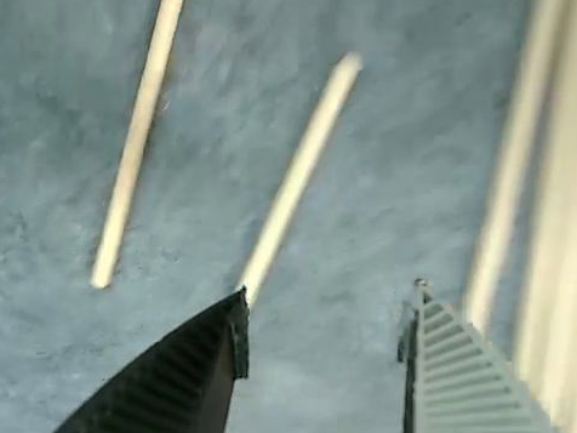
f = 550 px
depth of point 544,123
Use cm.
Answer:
Approximately 15.8 cm.
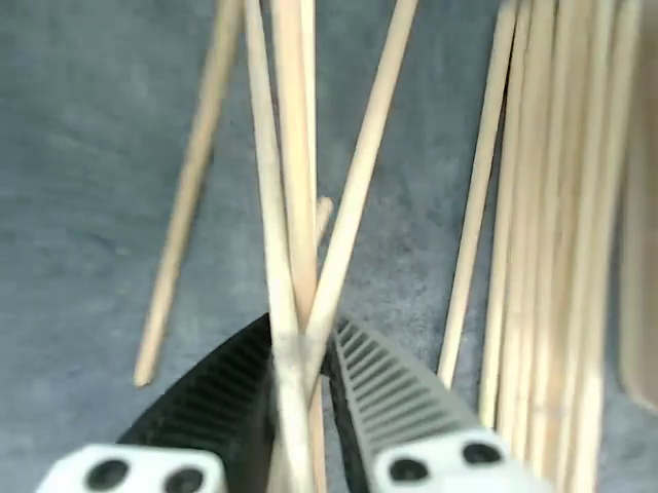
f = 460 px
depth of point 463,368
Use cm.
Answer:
Approximately 17.9 cm.
